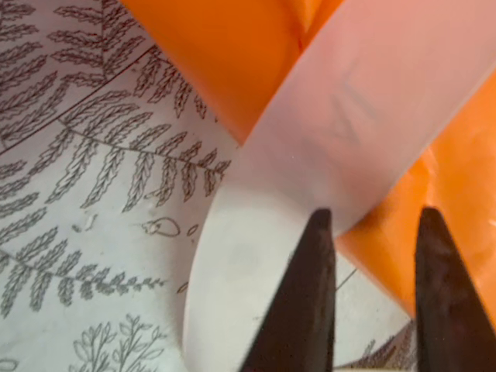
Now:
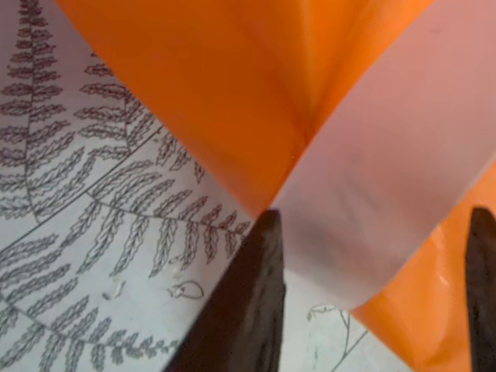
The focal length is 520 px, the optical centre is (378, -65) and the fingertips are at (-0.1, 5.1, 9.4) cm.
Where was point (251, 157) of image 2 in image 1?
[242, 65]
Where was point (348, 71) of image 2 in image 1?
out of view
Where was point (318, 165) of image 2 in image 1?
[312, 73]
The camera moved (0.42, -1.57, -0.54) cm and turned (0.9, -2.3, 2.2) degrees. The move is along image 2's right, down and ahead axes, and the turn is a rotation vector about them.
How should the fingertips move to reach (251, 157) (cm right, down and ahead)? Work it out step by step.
In image 1: (242, 65)
Lens distortion: small, but non-square pixels can throw off triangulation
Estimated depth ~ 9.9 cm
Right of the camera ~ -2.4 cm
Down from the camera ~ 3.9 cm
From the fingertips = (right, down, depth) - fingertips = (-2.4, 3.9, 9.9) - (-0.1, 5.1, 9.4) = (-2.3, -1.2, 0.5) cm
Between the fingers? maybe
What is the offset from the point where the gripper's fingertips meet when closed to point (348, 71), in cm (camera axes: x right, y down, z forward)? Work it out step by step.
In image 1: out of view, so can't triangulate
Estimated depth ~ 9.3 cm
Right of the camera = (x - centre x) * depth / focal length = (348 - 378) * 9.3 / 520 = -0.5 cm
Down from the camera = (y - centre y) * depth / focal length = (71 - (-65)) * 9.3 / 520 = 2.4 cm
From the fingertips = (right, down, depth) - fingertips = (-0.5, 2.4, 9.3) - (-0.1, 5.1, 9.4) = (-0.4, -2.7, -0.1) cm
Between the fingers? no
